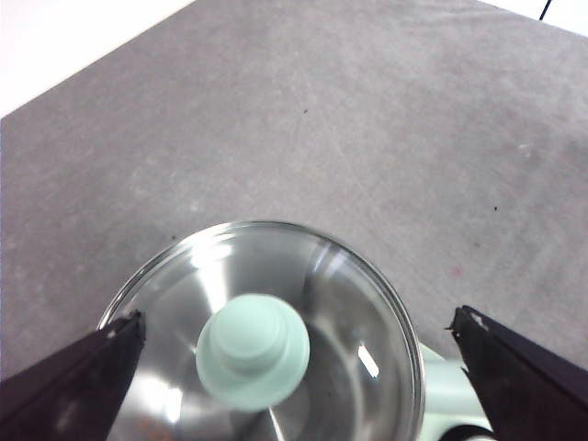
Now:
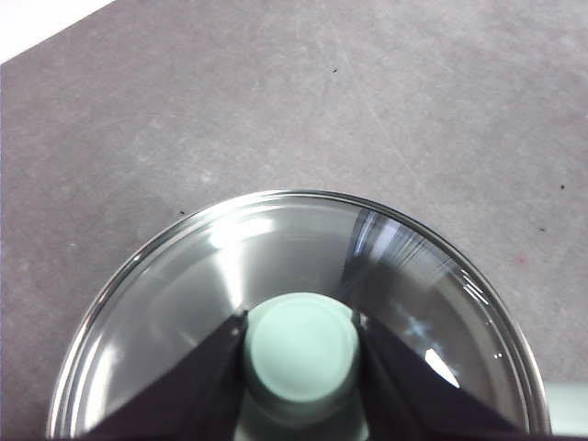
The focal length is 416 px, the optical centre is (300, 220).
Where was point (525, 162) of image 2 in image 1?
[464, 187]
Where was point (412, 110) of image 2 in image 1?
[370, 145]
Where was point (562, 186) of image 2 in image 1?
[495, 208]
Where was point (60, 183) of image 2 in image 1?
[68, 214]
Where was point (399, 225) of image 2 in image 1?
[331, 246]
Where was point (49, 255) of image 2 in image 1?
[60, 277]
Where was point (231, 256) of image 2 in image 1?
[211, 273]
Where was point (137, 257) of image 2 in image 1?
[141, 272]
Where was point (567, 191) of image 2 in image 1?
[499, 212]
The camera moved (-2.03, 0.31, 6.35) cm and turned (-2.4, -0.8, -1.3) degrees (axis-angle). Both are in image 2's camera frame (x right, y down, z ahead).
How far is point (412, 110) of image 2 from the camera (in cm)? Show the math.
Match in image 1: (370, 145)
Lens distortion: small
Corrected for the turn = (370, 145) rotated by (2.4, 0.8, 1.3) degrees = (379, 128)
Parallax in x = 379 − 412 = -33 px
Pixels from centre = 379 − 300 = 79 px
Depth = (focal length × move right − pixels from centre × move ahead) / parallax = (416 × (-2.03) − 79 × 6.35) / (-33) = (-844.48 − 501.65) / (-33) = -1346.13 / (-33) = 40.8 cm
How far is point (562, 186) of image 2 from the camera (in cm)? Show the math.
Match in image 1: (495, 208)
Lens distortion: small
Corrected for the turn = (495, 208) rotated by (2.4, 0.8, 1.3) degrees = (503, 195)
Parallax in x = 503 − 562 = -59 px
Pixels from centre = 503 − 300 = 203 px
Depth = (focal length × move right − pixels from centre × move ahead) / parallax = (416 × (-2.03) − 203 × 6.35) / (-59) = (-844.48 − 1289.05) / (-59) = -2133.53 / (-59) = 36.2 cm
